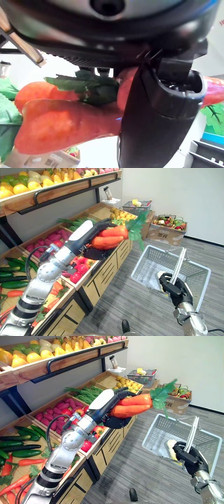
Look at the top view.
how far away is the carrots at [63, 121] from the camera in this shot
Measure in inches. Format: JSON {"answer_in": 2.7}
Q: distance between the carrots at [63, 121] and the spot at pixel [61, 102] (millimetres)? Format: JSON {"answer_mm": 14}
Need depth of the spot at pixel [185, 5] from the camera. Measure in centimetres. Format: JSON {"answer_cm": 3.6}
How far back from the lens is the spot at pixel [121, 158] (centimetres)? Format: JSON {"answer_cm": 7.1}
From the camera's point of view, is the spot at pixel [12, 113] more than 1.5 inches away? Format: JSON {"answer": true}
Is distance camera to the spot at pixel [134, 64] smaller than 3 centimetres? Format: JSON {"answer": false}
